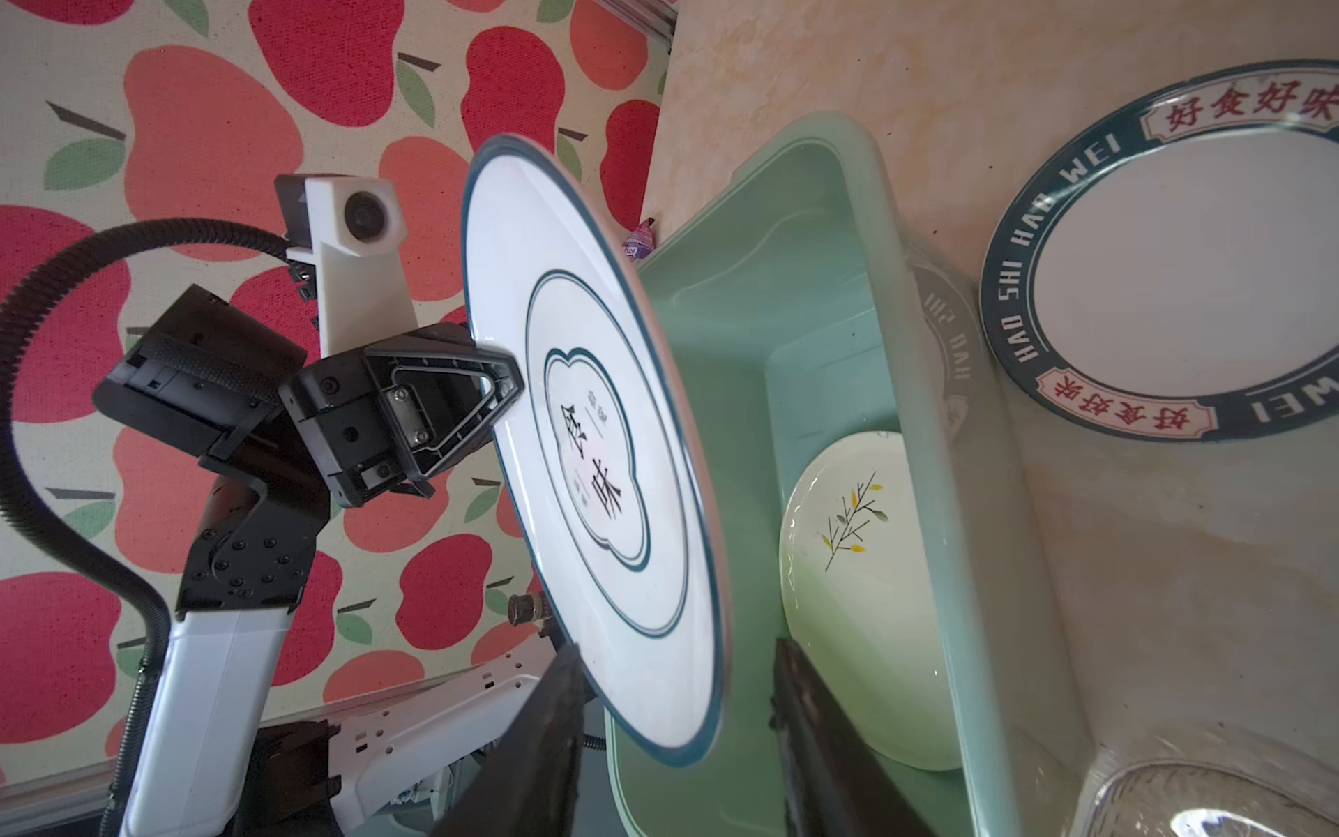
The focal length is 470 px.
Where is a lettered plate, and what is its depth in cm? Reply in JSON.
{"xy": [1174, 267], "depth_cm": 26.0}
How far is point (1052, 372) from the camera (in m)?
0.296
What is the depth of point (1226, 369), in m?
0.242
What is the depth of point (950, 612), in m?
0.168
